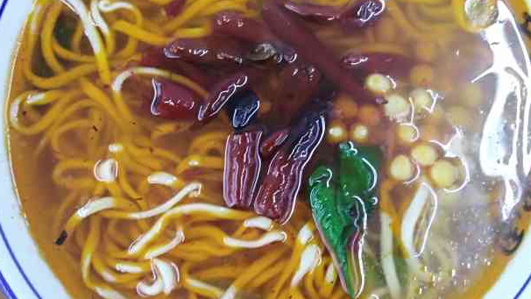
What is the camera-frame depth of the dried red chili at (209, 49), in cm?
24.0
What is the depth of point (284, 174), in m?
0.228
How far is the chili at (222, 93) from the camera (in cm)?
23.7
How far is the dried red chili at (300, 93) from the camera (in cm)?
23.7
